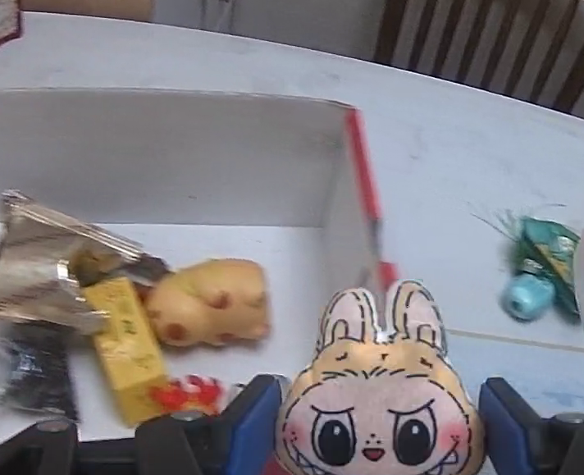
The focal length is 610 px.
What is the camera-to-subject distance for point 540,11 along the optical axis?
3.388 feet

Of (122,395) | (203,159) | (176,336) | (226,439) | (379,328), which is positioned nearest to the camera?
(226,439)

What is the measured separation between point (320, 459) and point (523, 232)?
0.328 metres

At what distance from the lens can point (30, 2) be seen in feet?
1.932

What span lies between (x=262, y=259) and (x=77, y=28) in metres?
0.346

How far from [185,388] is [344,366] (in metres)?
0.195

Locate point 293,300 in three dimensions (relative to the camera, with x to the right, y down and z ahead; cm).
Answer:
(0.0, 4.0, 38.6)

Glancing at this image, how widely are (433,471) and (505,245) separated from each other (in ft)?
1.153

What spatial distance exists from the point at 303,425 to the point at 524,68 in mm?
1159

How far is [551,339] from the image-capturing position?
1.290 feet

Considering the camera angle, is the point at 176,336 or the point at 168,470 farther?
the point at 176,336

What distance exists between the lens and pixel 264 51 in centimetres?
58.2

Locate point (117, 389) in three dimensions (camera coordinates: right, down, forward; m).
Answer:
(-0.090, 0.076, 0.297)

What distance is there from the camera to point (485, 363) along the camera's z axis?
1.232 ft

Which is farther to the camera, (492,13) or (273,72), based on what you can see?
(492,13)

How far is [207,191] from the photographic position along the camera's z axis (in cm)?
39.6

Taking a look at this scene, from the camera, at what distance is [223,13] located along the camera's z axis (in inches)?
43.54

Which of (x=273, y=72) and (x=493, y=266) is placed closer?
(x=493, y=266)

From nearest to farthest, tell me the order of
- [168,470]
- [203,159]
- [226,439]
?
[168,470] < [226,439] < [203,159]

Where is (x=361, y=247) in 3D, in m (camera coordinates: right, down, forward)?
(0.036, 0.005, 0.318)

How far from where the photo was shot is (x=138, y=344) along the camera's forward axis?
12.43 inches

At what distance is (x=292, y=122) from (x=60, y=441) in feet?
0.957

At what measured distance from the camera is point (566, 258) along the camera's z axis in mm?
395
